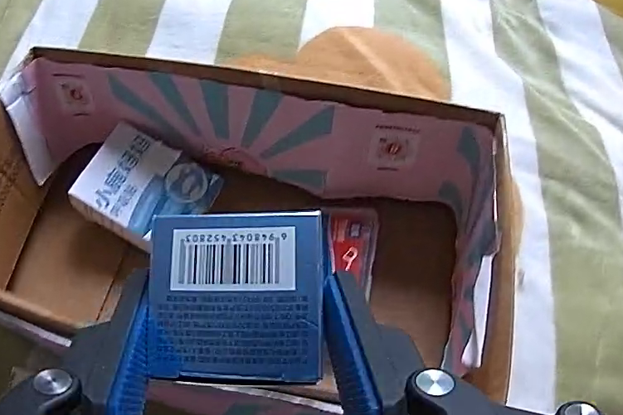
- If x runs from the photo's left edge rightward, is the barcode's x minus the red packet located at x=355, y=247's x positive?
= no
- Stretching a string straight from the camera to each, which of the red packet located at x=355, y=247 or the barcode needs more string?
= the red packet
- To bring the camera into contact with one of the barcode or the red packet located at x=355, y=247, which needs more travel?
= the red packet
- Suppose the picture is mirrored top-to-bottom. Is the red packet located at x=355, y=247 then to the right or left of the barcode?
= right
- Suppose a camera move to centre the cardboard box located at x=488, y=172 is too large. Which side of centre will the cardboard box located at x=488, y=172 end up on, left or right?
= left
